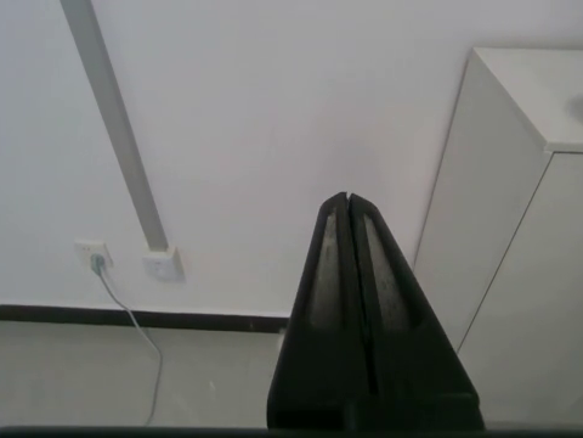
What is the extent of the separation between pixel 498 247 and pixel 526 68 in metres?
0.220

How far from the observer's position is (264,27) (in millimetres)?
531

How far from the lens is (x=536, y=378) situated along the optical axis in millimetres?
605

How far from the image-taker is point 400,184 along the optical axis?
2.193 ft

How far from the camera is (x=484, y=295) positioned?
45.9cm

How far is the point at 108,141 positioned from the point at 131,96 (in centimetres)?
9.1

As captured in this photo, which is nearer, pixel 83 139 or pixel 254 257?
pixel 83 139

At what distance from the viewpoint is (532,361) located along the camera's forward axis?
567 millimetres

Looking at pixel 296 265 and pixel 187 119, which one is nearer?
pixel 187 119

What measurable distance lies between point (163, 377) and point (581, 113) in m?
0.890

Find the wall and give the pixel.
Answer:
(292, 99)

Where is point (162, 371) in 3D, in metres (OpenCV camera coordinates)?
(-0.286, 0.339, 0.901)

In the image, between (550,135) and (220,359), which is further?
(220,359)

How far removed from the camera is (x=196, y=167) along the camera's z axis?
2.211ft

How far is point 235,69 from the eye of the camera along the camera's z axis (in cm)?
56.6

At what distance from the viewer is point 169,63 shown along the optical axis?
22.35 inches

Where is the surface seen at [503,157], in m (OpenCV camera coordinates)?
(0.226, -0.066, 0.413)

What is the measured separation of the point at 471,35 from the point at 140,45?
0.446 meters
